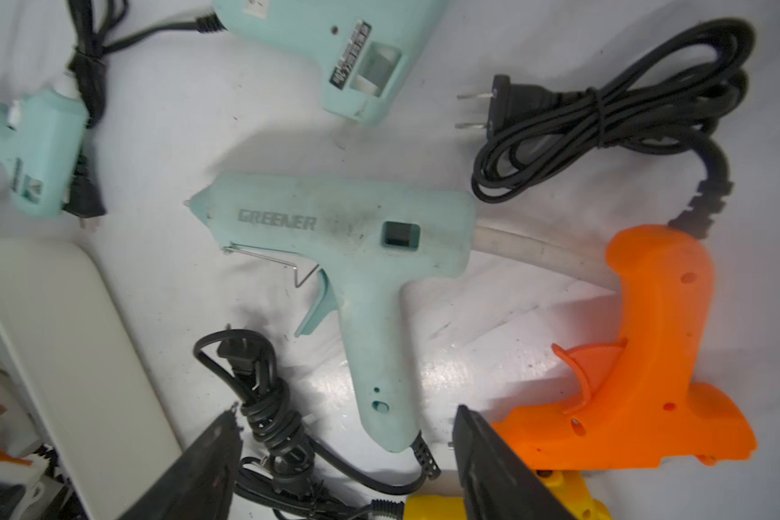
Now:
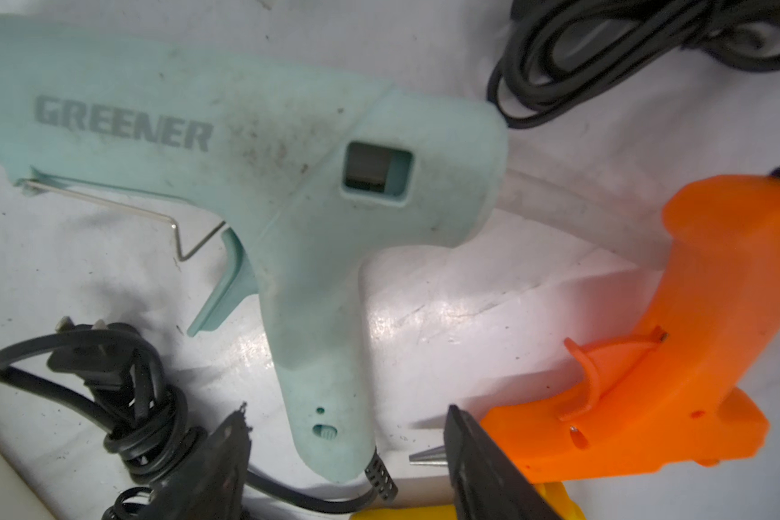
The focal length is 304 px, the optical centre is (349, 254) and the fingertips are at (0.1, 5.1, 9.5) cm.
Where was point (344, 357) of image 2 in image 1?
[391, 351]
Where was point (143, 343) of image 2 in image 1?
[267, 342]
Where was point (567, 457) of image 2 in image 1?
[570, 443]
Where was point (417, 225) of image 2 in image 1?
[426, 264]
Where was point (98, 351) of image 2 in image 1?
[242, 344]
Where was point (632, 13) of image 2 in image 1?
[560, 131]
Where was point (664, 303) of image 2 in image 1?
[625, 317]
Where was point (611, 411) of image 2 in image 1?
[600, 405]
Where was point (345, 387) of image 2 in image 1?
[392, 373]
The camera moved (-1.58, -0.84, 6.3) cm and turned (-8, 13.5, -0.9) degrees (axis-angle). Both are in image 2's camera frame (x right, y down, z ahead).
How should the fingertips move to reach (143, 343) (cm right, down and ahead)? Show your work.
Match in image 1: (267, 342)
Lens distortion: small
Corrected for the turn = (267, 342) rotated by (8, -13.5, 0.9) degrees = (186, 302)
Disparity in x = 186 - 143 = 43 px
Pixels from centre = 186 - 349 = -163 px
Depth = (focal length * move right - pixels from centre * move ahead) / disparity = (304 * (-1.58) - (-163) * 6.3) / 43 = (-480.32 - (-1026.9)) / 43 = 546.58 / 43 = 12.7 cm
Right of the camera ~ -8.6 cm
Down from the camera ~ 3.5 cm
From the fingertips = (right, down, depth) - fingertips = (-8.6, 3.5, 12.7) - (0.1, 5.1, 9.5) = (-8.7, -1.6, 3.2) cm
Would the fingertips close on that exact spot? no
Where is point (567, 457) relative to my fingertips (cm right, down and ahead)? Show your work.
Match in image 1: (570, 443)
Lens distortion: small
Corrected for the turn = (570, 443) rotated by (8, -13.5, 0.9) degrees = (463, 373)
Disparity in x = 463 - 567 = -104 px
Pixels from centre = 463 - 349 = 114 px
Depth = (focal length * move right - pixels from centre * move ahead) / disparity = (304 * (-1.58) - 114 * 6.3) / (-104) = (-480.32 - 718.2) / (-104) = -1198.52 / (-104) = 11.5 cm
Right of the camera ~ 8.3 cm
Down from the camera ~ 7.2 cm
From the fingertips = (right, down, depth) - fingertips = (8.3, 7.2, 11.5) - (0.1, 5.1, 9.5) = (8.2, 2.1, 2.0) cm
Would the fingertips close on that exact spot? no
